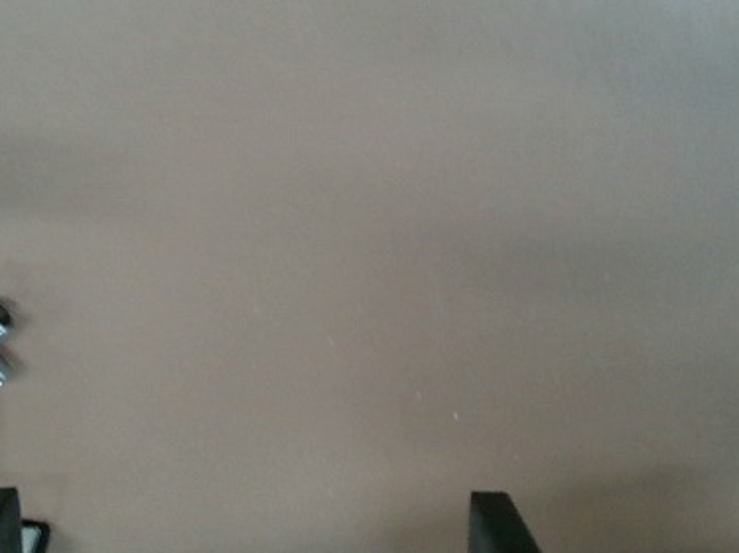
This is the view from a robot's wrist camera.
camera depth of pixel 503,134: 37.0 cm
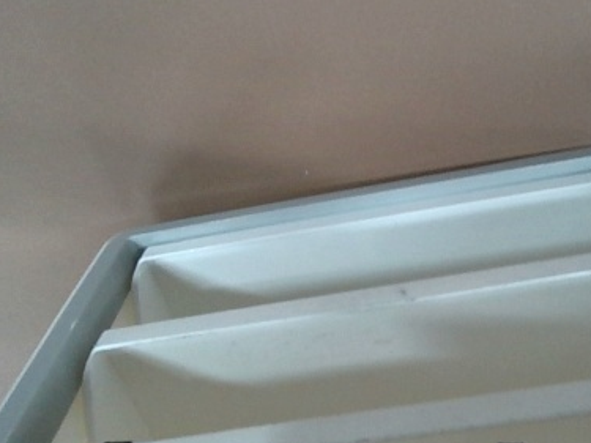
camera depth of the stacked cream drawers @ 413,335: 24.0 cm
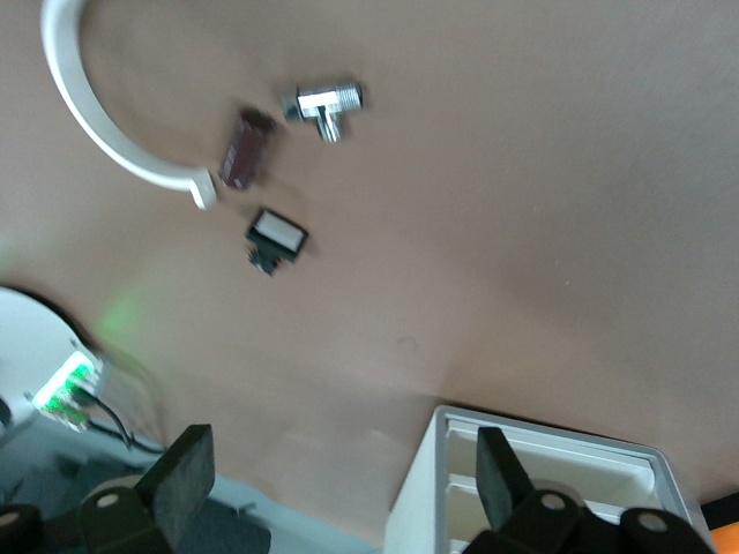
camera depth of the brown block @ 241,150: 34.8 cm
